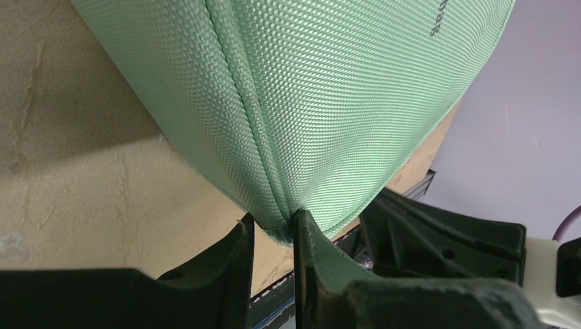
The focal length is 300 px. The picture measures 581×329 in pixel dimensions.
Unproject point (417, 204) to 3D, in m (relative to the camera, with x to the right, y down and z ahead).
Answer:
(0.092, 0.028, 0.219)

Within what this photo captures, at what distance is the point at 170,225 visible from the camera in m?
0.199

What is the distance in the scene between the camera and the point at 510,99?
64.6 cm

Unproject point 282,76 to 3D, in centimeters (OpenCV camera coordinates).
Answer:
(-0.4, -2.9, 9.5)

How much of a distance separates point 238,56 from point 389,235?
18.9 centimetres

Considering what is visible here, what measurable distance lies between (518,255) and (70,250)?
10.77 inches

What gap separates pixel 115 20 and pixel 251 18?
0.165 feet

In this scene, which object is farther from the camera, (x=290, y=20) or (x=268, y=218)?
(x=268, y=218)

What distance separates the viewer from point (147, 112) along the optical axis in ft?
0.498

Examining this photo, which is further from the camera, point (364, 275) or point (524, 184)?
point (524, 184)

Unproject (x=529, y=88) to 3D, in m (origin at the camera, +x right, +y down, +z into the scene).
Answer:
(0.499, -0.169, 0.620)

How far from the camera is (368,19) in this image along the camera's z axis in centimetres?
11.1

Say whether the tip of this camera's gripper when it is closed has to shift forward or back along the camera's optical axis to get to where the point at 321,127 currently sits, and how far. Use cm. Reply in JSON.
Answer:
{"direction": "back", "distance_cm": 3.0}

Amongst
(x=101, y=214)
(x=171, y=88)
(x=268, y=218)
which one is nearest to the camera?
(x=171, y=88)

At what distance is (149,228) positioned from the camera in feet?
0.613

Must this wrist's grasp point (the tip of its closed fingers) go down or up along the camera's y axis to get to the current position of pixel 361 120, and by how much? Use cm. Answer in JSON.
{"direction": "up", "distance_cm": 4.7}

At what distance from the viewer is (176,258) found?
0.219m

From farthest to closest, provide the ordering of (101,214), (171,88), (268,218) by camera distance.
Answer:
(101,214)
(268,218)
(171,88)

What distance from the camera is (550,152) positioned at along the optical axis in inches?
24.41

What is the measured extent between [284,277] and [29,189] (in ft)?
1.014

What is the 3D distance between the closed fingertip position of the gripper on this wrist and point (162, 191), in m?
0.082

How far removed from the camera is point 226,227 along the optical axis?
246mm

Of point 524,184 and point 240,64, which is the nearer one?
point 240,64

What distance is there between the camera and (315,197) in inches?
5.67

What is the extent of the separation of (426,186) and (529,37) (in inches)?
15.82

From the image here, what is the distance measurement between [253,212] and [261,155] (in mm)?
33

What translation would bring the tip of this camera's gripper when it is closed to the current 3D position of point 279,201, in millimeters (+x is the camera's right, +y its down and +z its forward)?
(1, -11, -22)
